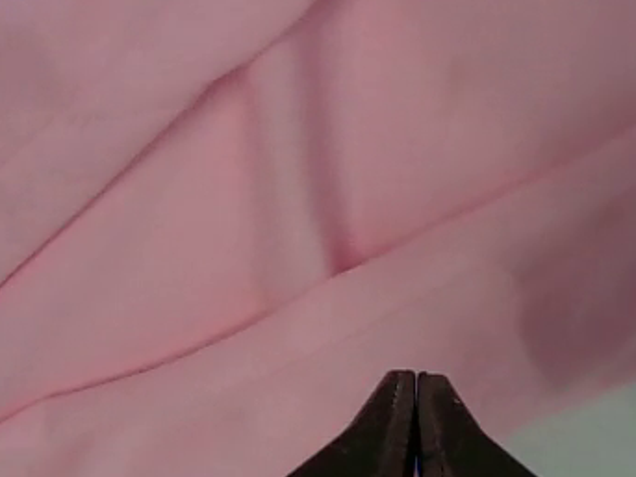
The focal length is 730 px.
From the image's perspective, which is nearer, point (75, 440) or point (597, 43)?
point (597, 43)

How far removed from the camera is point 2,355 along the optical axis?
262 mm

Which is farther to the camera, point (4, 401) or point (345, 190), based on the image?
point (4, 401)

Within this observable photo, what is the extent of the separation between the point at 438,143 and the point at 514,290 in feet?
0.151

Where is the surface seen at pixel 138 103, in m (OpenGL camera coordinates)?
(-0.047, 0.036, -0.206)

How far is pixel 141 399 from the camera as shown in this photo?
25.7 centimetres

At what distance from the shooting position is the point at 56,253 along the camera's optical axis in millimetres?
240

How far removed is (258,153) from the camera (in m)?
0.204

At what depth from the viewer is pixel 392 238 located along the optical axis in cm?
20.2

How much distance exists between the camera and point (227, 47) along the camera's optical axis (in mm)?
194

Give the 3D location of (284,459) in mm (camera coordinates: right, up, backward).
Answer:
(-11, -77, -253)

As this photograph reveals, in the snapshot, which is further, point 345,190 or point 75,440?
point 75,440

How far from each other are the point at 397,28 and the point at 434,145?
30mm

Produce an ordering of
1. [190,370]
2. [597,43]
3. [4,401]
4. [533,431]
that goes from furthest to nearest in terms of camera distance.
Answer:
[4,401], [190,370], [533,431], [597,43]

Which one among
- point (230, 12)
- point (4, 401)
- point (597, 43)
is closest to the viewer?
point (597, 43)

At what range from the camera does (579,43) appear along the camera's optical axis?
171 millimetres

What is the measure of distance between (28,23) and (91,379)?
117 millimetres

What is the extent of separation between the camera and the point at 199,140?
20.6 cm

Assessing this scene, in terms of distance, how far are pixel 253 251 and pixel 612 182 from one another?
10.1 centimetres

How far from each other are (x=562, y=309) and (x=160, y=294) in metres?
0.123

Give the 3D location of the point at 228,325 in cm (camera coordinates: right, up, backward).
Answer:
(-2.7, -2.7, -23.2)

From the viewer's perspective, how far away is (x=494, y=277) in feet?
0.650

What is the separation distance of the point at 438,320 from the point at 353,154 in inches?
2.08
